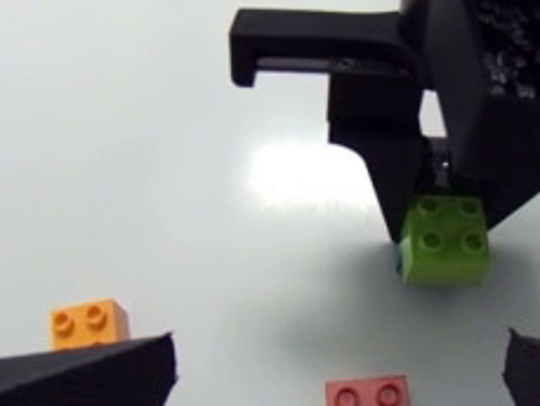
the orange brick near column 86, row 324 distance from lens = 207 mm
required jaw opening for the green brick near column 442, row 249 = 33 mm
